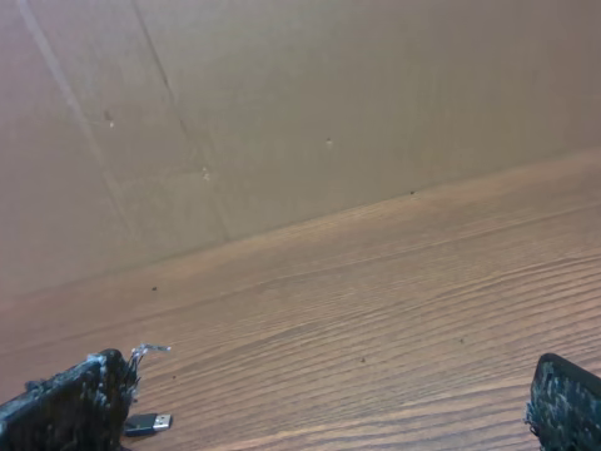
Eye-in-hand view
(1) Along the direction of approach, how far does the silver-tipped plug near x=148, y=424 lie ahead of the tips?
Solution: The silver-tipped plug near x=148, y=424: 167 mm.
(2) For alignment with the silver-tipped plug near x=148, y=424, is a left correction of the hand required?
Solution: Yep.
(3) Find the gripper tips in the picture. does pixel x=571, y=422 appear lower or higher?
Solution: In the picture, pixel x=571, y=422 appears lower than the gripper tips.
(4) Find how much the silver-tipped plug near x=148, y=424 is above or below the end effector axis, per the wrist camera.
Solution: Estimate: 225 mm down.
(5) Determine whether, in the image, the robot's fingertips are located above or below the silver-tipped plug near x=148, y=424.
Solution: In the image, the robot's fingertips are above the silver-tipped plug near x=148, y=424.
